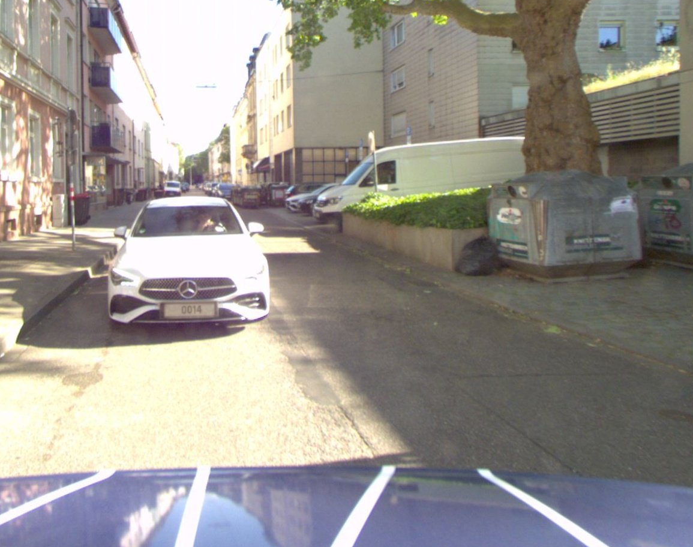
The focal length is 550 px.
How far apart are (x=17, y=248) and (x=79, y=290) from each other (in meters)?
4.76

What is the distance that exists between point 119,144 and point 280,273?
18575mm

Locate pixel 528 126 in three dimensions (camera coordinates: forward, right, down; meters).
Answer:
(14.20, 4.11, -3.56)

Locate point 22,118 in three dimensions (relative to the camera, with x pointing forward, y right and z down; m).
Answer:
(12.93, -8.80, -4.12)

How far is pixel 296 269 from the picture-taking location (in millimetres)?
10982

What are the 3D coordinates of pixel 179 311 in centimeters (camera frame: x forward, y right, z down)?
(548, -173, 41)

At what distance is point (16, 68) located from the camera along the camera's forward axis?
487 inches

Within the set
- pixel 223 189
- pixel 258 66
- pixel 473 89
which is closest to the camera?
pixel 473 89

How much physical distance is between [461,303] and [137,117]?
41644mm

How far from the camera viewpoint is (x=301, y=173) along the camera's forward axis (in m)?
36.0

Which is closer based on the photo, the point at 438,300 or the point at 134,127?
the point at 438,300

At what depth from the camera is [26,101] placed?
43.4 ft

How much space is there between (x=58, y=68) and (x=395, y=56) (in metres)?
22.9

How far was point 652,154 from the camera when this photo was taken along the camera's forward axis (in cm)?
1888

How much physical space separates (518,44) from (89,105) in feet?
57.5

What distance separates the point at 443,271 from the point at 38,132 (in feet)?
40.4

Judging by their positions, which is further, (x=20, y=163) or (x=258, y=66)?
(x=258, y=66)

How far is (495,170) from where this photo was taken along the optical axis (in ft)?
59.5

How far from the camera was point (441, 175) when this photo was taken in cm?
1772

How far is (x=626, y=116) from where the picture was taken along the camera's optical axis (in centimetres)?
1829

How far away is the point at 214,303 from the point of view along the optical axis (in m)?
5.65

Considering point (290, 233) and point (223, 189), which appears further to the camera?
point (223, 189)

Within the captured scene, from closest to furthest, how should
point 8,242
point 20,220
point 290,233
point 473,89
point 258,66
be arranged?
point 8,242 < point 20,220 < point 290,233 < point 473,89 < point 258,66
